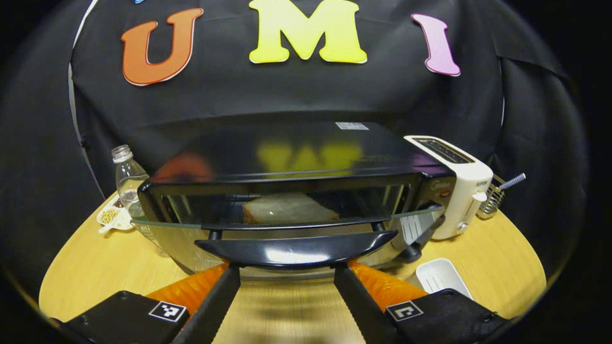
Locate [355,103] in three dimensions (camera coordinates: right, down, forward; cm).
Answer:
(14.1, -22.0, 54.3)

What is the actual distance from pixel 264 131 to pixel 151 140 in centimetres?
46.8

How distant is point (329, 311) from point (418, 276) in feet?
0.419

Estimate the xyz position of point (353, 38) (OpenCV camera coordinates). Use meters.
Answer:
(0.148, -0.442, 0.468)

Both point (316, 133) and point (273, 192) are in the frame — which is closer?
point (273, 192)

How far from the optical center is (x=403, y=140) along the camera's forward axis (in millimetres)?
251

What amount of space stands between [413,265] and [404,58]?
0.628m

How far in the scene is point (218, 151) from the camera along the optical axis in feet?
0.695

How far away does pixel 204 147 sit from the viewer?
0.224 meters

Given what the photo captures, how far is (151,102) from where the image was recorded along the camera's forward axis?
45.2cm

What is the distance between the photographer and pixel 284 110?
1.744 ft

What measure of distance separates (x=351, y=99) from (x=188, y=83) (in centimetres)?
46.2

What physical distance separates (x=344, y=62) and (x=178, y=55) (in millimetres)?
479

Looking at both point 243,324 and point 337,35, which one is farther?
point 337,35

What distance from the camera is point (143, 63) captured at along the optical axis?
0.388 m

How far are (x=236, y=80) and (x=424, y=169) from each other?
1.675ft

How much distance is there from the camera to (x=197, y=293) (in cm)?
8.1

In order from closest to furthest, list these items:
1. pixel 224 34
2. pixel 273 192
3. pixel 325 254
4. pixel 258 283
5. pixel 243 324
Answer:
pixel 325 254 < pixel 273 192 < pixel 243 324 < pixel 258 283 < pixel 224 34

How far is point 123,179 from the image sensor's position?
0.633 ft

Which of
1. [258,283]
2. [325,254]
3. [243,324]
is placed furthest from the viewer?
[258,283]

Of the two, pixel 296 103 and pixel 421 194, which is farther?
pixel 296 103

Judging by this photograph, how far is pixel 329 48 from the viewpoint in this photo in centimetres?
47.7

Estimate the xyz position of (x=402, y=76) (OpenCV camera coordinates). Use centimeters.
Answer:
(30.0, -33.3, 51.9)
